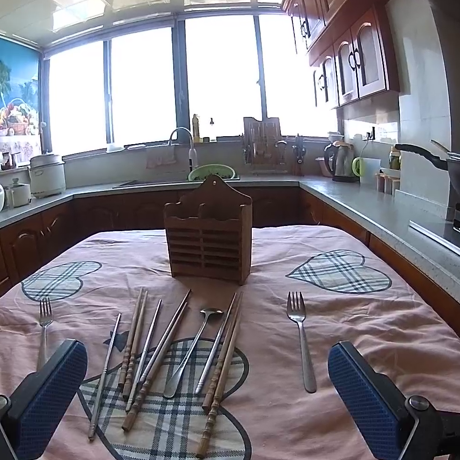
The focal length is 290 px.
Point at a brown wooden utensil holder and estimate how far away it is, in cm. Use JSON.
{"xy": [209, 237], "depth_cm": 49.9}
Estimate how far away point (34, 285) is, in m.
0.530
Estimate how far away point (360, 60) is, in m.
0.999
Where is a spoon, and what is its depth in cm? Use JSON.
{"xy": [180, 373], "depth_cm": 30.3}
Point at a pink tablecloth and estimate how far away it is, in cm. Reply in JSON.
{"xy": [364, 325], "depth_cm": 33.8}
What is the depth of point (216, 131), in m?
2.154
